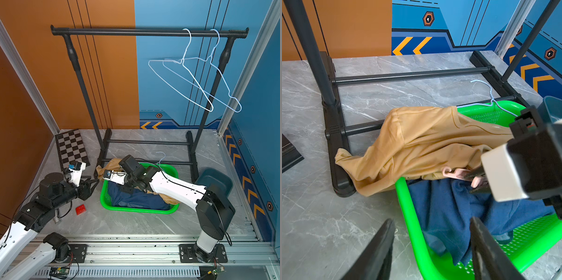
the clothespin at [456, 173] distance from lens = 21.4 cm
the clothespin at [456, 173] sideways distance from gripper = Right by 3.1 cm
